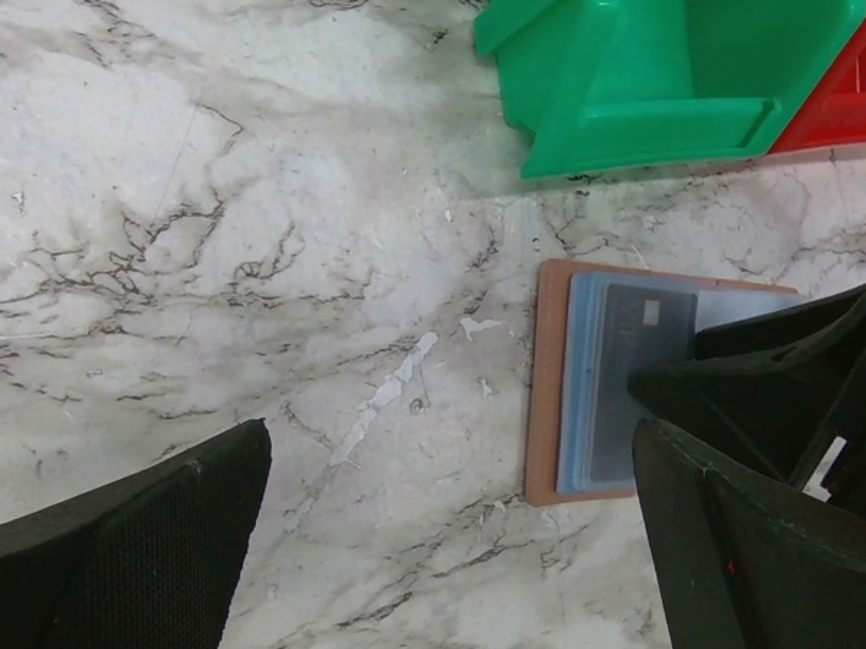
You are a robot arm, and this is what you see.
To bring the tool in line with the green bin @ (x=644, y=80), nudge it right.
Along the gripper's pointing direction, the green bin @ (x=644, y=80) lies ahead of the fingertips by 19 centimetres.
